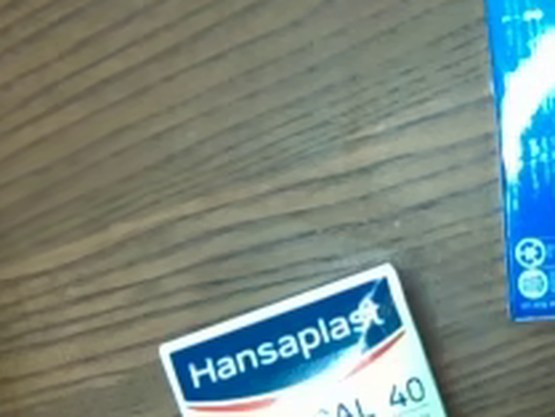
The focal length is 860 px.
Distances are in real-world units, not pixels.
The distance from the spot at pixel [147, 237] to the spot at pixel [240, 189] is 0.04 m.
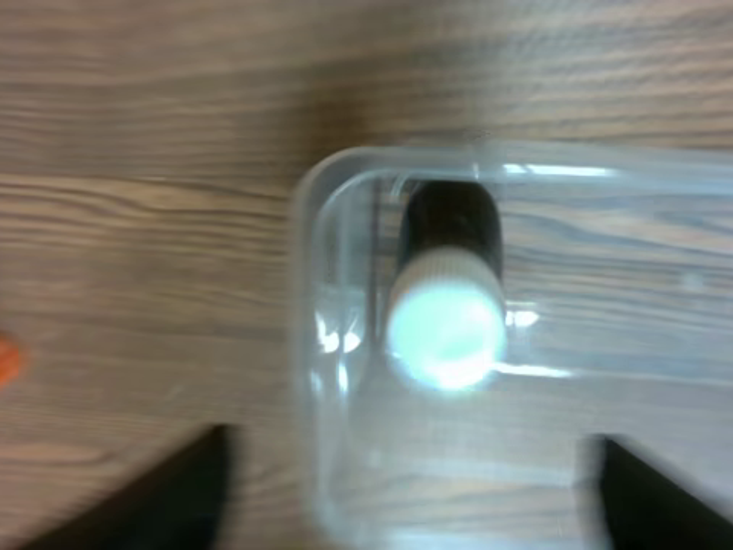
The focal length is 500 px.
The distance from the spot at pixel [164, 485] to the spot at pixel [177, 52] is 0.19 m.
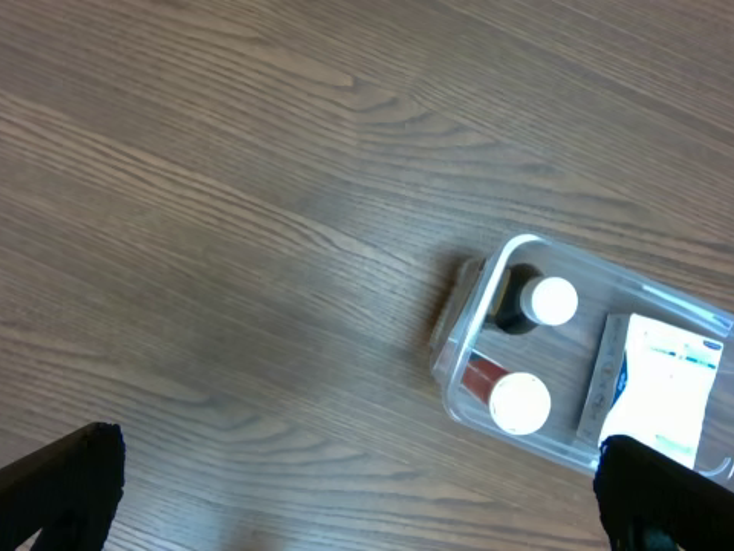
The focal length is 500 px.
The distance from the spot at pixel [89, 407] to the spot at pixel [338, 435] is 0.20 m.
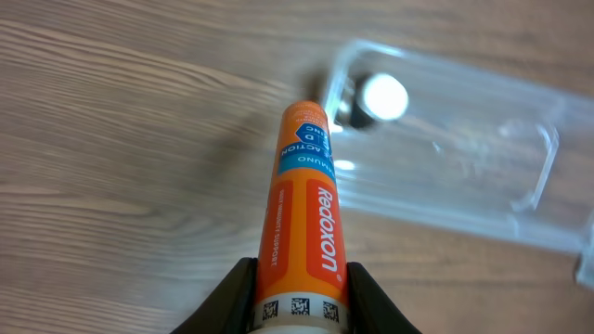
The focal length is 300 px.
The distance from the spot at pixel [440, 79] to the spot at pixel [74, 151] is 0.40 m.
